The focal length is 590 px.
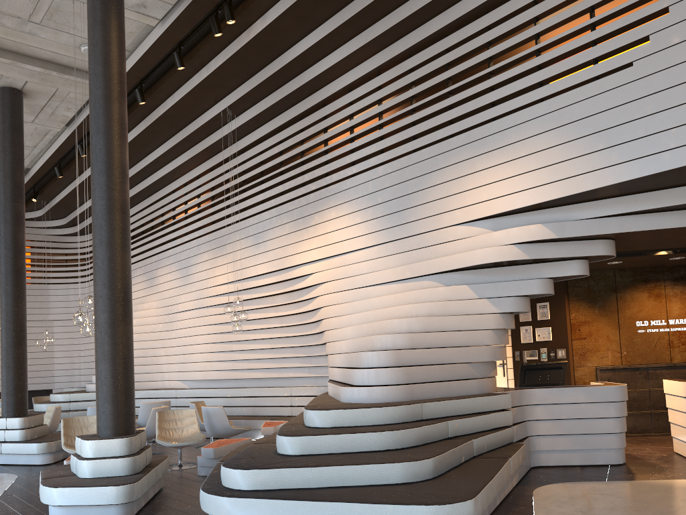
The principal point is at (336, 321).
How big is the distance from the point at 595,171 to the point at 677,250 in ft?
8.46

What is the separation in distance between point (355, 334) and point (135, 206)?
361 inches

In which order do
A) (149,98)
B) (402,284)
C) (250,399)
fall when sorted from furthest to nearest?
(250,399)
(149,98)
(402,284)

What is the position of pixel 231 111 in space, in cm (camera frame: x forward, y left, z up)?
(991, 176, 352)

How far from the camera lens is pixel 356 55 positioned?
793 cm

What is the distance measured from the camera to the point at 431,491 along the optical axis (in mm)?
4333

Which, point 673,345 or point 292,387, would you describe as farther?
point 292,387

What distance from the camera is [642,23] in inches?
215

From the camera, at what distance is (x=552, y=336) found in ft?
30.0

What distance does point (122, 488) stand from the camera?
17.2 ft

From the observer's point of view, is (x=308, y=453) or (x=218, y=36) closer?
(x=308, y=453)

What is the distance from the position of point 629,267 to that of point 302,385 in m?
5.66

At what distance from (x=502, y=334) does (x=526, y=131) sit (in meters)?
2.21

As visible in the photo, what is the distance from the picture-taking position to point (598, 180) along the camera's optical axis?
566 centimetres

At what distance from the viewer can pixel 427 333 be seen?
6527 mm

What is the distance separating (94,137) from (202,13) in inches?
110

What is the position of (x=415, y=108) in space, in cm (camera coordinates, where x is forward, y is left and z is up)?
(753, -101, 272)

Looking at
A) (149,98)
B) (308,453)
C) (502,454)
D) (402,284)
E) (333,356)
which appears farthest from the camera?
(149,98)

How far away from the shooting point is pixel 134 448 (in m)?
5.82

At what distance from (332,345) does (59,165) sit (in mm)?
8736

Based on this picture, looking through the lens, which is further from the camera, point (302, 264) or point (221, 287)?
point (221, 287)

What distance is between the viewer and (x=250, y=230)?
1038 centimetres

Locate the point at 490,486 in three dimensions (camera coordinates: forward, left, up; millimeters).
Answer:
(4558, -1188, -1272)
